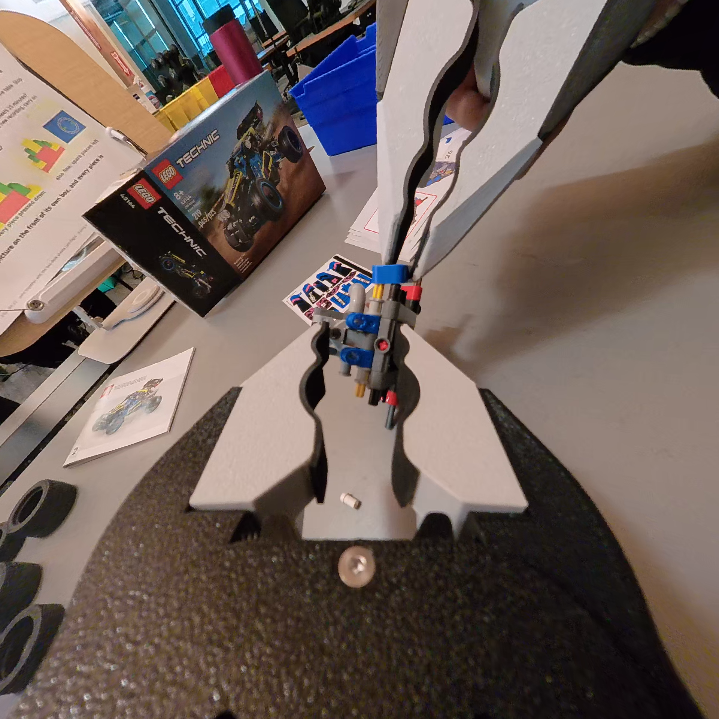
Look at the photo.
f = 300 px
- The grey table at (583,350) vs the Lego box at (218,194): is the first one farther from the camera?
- no
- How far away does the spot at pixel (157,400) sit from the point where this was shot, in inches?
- 12.1 inches
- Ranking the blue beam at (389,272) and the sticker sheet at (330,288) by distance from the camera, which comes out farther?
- the sticker sheet
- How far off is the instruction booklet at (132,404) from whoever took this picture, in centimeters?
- 31.9 centimeters
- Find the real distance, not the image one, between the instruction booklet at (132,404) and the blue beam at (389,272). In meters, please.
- 0.327 meters
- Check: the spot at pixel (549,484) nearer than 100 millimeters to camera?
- yes
